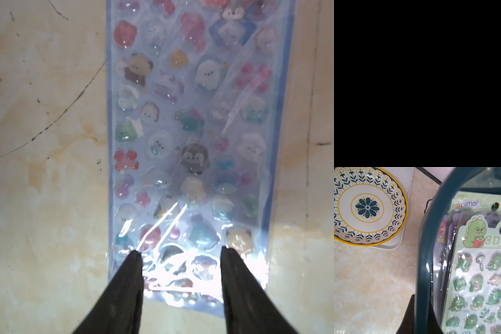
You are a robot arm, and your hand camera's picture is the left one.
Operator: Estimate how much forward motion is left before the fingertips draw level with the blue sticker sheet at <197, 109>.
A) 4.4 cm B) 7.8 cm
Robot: A
